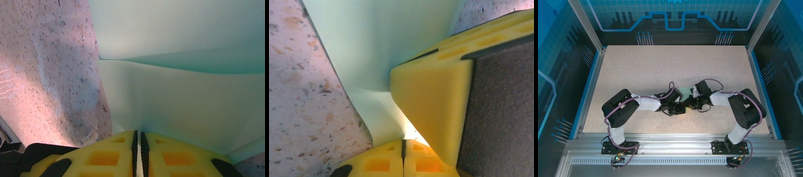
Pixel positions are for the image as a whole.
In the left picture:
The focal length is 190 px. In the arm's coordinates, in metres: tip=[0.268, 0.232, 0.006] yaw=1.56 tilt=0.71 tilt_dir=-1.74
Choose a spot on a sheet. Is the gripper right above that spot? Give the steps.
Sheet: at (190, 25)
Spot straight below the gripper: (142, 137)
Error right in the picture ≈ 0.020 m
Error up in the picture ≈ 0.057 m
Picture right, in the arm's axes = (cos(yaw), sin(yaw)) = (cos(1.56), sin(1.56)) = (0.011, 1.000)
Picture up, in the arm's axes = (-sin(yaw), cos(yaw)) = (-1.000, 0.011)
Move = error right * picture right + error up * picture up = 0.020 * (0.011, 1.000) + 0.057 * (-1.000, 0.011) = (-0.057, 0.021) m
Goal = tip + move = (0.268, 0.232) + (-0.057, 0.021) = (0.211, 0.253) m
Length of the move = sqrt((-0.057)^2 + 0.021^2) = 0.061 m
Lined up (within 0.02 m)? 0.061 >= 0.02, so no
